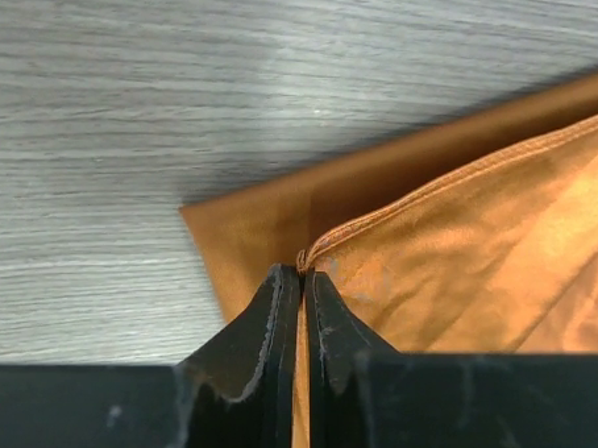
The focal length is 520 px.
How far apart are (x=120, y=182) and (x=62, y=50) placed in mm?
40

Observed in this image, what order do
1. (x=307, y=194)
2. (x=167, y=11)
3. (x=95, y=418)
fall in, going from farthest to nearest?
(x=307, y=194)
(x=167, y=11)
(x=95, y=418)

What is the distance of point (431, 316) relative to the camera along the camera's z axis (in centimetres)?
22.7

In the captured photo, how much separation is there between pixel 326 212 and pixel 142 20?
0.09m

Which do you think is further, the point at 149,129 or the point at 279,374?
the point at 149,129

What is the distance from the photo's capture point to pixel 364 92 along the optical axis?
0.566 ft

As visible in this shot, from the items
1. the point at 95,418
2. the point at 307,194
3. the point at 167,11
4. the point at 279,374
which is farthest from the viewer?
the point at 307,194

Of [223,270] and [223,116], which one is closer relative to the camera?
[223,116]

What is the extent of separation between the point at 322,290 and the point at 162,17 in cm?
8.7

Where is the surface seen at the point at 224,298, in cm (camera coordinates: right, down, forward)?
(-2.7, 2.7, 18.7)

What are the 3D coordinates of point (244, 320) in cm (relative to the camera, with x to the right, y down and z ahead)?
(-1.1, 1.9, 10.2)

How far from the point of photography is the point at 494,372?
3.4 cm

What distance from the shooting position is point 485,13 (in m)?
0.17

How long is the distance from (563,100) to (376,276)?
0.10 meters

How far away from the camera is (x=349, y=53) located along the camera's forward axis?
0.541ft

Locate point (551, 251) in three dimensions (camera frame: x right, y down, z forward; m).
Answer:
(0.116, 0.012, 0.235)

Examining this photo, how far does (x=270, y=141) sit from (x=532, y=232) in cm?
13.0

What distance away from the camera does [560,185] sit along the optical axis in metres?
0.22

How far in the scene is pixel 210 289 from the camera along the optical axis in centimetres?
18.6

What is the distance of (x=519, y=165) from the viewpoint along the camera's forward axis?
205 mm

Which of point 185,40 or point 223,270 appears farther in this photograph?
point 223,270

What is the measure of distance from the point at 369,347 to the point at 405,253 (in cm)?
12.3

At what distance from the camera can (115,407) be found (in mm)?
32
